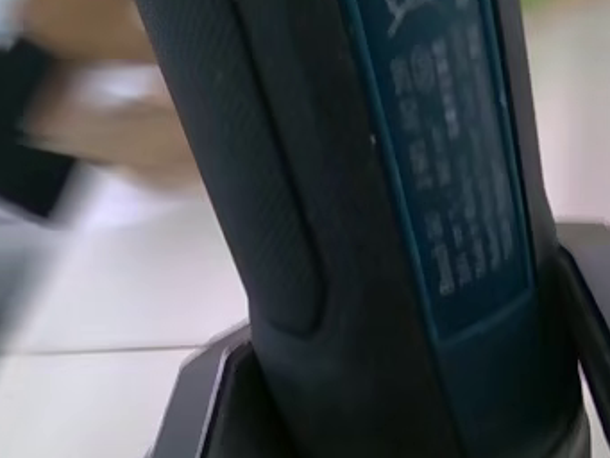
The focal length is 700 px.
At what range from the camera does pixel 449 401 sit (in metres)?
0.066

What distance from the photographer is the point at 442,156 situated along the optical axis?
58 millimetres

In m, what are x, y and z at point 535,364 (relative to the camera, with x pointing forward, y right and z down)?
(0.069, 0.023, 0.014)

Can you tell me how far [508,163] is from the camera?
0.062 meters

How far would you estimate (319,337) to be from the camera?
6.5 centimetres

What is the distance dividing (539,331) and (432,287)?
0.015 m

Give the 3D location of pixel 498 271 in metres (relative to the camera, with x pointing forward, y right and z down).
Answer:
(0.064, 0.018, 0.004)

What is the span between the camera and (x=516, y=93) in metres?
0.061

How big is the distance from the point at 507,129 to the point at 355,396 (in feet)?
0.095

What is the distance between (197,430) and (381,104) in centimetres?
3.6

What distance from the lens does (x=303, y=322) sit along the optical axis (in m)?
0.065

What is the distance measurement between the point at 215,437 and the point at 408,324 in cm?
2.1

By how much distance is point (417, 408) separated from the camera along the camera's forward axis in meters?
0.067

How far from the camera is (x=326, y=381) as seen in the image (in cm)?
6.8

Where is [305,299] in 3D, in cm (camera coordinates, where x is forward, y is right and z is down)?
(6.4, 0.0, 0.6)

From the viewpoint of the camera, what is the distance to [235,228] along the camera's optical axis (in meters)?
0.064
